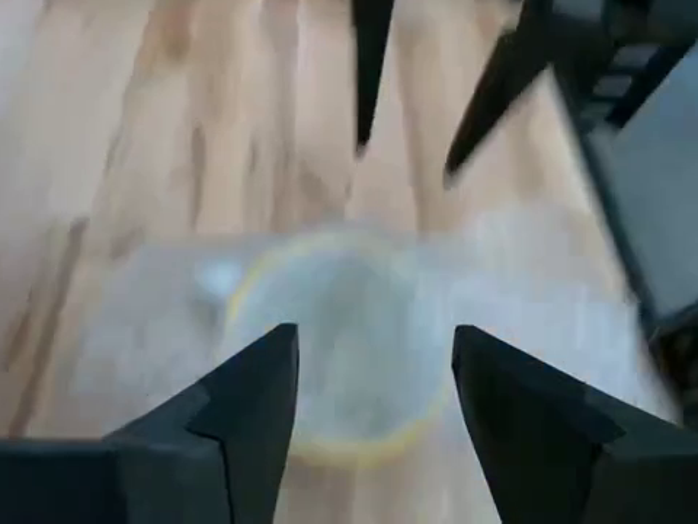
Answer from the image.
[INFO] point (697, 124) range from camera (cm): 143.0
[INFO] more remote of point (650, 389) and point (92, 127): point (92, 127)
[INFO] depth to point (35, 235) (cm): 29.1
